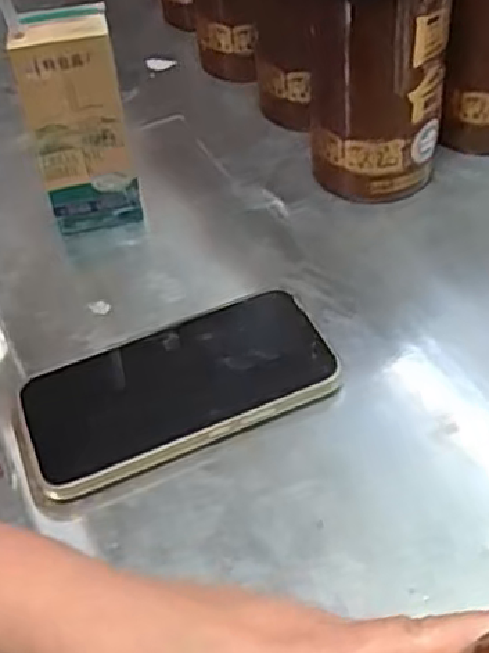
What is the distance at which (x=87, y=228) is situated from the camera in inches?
20.40

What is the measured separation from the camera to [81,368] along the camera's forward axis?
1.424 ft

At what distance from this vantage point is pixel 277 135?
1.894ft

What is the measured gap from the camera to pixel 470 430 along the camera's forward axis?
401 millimetres

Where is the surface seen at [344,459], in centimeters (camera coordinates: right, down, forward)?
(4.7, 6.3, 39.4)

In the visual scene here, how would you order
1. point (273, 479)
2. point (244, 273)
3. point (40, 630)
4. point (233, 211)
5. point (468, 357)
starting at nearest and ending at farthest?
point (40, 630), point (273, 479), point (468, 357), point (244, 273), point (233, 211)

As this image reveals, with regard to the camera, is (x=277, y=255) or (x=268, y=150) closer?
(x=277, y=255)

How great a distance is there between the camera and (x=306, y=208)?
52.8cm

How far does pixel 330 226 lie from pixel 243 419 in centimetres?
16.3

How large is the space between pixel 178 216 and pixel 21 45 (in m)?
0.145

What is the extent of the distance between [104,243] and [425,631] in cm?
33.4

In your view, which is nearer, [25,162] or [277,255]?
[277,255]

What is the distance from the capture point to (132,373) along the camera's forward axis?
42.7 cm

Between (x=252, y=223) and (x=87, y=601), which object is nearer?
(x=87, y=601)

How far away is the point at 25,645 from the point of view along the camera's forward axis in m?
0.268

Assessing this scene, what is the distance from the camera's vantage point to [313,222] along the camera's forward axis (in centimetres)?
51.9

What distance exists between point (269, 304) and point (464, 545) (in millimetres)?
161

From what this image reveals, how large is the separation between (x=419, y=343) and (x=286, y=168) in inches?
6.85

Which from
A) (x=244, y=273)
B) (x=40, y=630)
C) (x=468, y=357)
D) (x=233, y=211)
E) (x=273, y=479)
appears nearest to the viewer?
(x=40, y=630)

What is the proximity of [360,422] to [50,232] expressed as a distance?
0.782 ft

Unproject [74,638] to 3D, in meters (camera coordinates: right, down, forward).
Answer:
(-0.053, 0.097, 0.264)

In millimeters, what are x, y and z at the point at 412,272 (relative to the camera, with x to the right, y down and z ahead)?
(97, -31, 475)

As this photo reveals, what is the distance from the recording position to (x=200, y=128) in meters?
0.591
